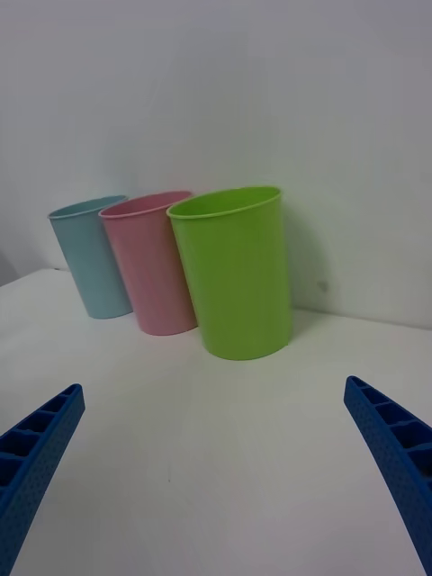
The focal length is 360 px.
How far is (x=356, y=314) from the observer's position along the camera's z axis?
1.861 ft

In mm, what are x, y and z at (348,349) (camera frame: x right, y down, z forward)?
(192, 83, 497)

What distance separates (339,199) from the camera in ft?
1.65

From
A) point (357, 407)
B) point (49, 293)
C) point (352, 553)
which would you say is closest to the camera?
point (357, 407)

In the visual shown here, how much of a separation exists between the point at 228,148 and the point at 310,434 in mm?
440

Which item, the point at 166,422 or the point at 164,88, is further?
the point at 164,88

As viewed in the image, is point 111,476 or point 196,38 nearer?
point 111,476

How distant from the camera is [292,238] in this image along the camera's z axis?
578mm

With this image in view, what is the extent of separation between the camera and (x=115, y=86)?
662 millimetres

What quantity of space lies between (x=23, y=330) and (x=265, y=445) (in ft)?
1.97

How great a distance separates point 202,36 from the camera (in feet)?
1.69

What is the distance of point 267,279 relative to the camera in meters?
0.47

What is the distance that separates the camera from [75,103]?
74.5 cm

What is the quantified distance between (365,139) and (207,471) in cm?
43.8

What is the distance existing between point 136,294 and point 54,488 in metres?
0.31

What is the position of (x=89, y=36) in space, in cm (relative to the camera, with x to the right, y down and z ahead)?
(-22.8, -47.2, 64.8)

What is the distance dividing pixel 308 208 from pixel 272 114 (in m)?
0.14

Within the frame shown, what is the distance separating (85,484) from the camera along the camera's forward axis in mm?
373

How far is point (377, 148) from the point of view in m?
0.45

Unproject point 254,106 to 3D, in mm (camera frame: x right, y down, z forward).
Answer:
(62, -271, 518)

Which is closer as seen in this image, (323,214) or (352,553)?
(352,553)

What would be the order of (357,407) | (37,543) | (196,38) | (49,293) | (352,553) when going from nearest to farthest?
1. (357,407)
2. (352,553)
3. (37,543)
4. (196,38)
5. (49,293)

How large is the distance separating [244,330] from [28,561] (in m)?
0.34
